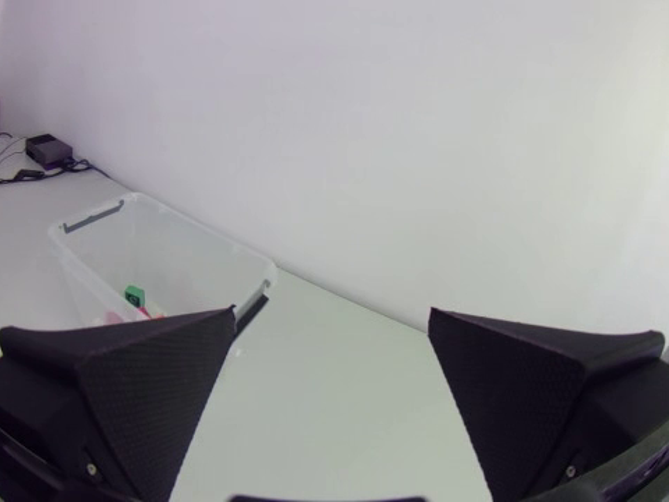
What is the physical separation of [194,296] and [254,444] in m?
0.24

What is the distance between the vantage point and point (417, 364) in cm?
58.0

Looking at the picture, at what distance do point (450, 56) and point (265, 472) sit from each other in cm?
69.7

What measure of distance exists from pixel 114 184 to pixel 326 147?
65.8 centimetres

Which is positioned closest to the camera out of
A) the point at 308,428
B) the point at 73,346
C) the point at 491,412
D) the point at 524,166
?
the point at 73,346

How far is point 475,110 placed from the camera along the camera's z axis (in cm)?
48.2

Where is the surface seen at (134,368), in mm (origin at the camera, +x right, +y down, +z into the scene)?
(-39, 24, 51)

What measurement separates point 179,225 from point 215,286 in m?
0.11

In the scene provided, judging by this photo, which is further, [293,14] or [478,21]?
[293,14]

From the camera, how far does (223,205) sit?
706 mm

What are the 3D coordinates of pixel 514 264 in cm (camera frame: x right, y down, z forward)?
(36.6, 3.1, 57.1)

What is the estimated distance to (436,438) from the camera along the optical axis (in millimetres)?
434

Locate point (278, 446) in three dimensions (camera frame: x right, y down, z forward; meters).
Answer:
(-0.075, 0.262, 0.360)

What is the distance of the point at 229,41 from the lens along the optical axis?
1.777ft

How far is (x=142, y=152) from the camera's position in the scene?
71.9 centimetres

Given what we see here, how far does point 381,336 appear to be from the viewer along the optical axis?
62.4cm

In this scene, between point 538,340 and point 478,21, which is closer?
point 538,340

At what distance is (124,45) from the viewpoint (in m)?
0.60

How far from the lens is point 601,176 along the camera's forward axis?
445mm

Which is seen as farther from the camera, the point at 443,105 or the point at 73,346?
the point at 443,105

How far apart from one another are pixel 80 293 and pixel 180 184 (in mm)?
452

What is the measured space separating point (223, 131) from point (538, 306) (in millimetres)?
795

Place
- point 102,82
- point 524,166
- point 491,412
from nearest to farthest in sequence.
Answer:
point 491,412 → point 524,166 → point 102,82
